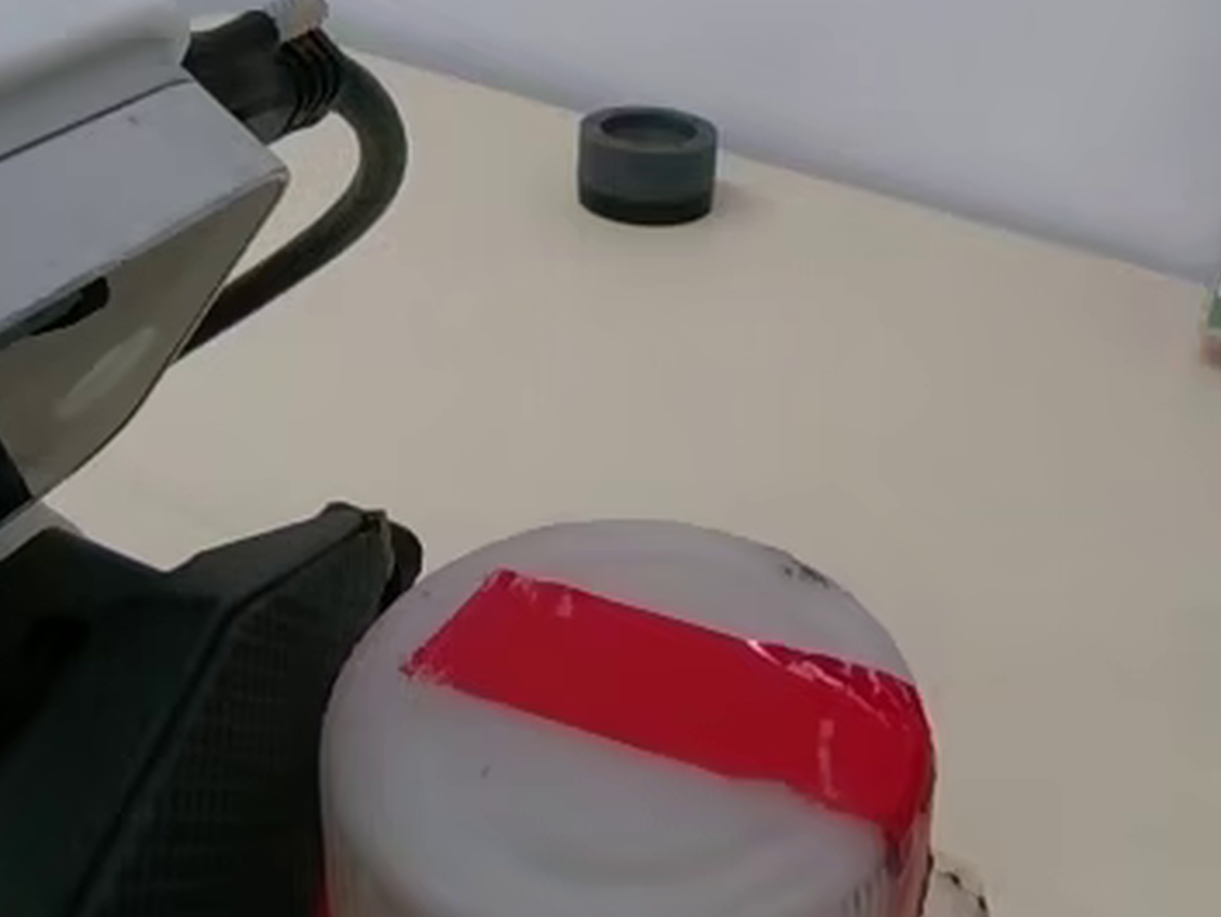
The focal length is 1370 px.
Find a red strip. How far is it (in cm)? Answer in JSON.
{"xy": [755, 711], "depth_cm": 8.2}
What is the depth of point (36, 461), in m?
0.108
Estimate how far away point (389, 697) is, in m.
0.084
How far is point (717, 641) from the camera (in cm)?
8.6
